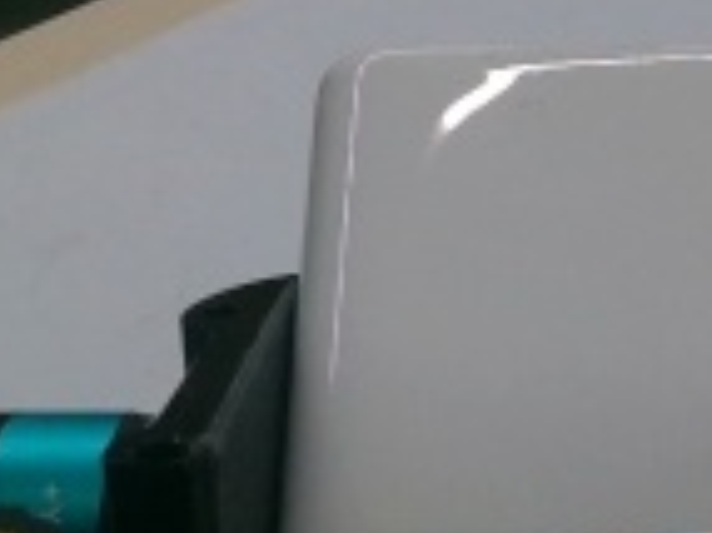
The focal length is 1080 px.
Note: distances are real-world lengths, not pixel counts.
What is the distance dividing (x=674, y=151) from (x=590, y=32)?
0.38 metres

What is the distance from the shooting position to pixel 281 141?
0.41 metres

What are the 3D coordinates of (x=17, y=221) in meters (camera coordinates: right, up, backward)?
(-0.114, 0.014, -0.383)

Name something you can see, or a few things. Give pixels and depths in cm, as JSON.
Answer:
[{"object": "adapter", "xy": [560, 341], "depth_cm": 8.1}]

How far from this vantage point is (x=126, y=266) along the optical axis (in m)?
0.36

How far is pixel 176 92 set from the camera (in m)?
0.44

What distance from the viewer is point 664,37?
0.45 m

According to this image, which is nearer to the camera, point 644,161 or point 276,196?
point 644,161

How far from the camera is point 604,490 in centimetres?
7.4

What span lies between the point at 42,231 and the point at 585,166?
0.32 meters

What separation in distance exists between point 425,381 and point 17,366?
0.27 metres

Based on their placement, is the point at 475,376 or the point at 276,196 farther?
the point at 276,196

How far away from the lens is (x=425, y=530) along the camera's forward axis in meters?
0.07

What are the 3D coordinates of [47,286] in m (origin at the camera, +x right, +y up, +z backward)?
(-0.097, -0.007, -0.356)

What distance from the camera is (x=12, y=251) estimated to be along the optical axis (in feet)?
1.22

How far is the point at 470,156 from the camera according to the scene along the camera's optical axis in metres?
0.09
